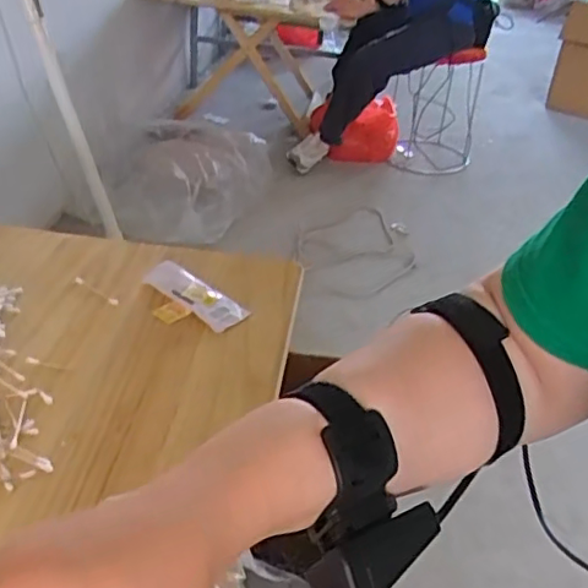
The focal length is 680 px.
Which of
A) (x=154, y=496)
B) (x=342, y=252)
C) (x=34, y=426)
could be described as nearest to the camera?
(x=154, y=496)

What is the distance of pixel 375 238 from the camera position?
2004 mm

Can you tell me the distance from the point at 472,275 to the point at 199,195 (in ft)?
2.71

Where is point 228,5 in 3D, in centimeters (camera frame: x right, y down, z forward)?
(-22.8, -100.7, 233.5)

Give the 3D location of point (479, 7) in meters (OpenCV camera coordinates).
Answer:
(0.615, -0.948, 2.230)

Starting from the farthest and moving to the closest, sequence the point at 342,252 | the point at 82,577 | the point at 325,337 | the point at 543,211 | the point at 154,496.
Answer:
the point at 543,211 → the point at 342,252 → the point at 325,337 → the point at 154,496 → the point at 82,577

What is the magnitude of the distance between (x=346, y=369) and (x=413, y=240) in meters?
1.68

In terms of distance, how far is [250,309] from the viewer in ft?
2.51

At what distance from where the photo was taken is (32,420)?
0.60 metres

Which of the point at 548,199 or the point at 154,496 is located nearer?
the point at 154,496

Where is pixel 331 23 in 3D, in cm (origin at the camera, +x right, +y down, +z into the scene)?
(12.6, -90.8, 225.7)

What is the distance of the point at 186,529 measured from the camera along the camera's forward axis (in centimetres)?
27.4

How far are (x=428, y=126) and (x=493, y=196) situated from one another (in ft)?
1.54

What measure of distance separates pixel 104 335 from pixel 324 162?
1.90 meters

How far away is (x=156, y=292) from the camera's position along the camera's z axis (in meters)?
0.78

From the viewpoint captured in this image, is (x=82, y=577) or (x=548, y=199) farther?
(x=548, y=199)

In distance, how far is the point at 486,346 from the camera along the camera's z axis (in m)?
0.38

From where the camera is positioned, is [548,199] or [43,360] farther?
[548,199]

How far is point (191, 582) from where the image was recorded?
0.27 m

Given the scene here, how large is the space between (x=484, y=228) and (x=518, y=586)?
4.453 feet

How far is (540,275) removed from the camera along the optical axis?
355 mm

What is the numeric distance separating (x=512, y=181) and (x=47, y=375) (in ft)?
6.92

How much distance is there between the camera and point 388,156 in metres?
2.64
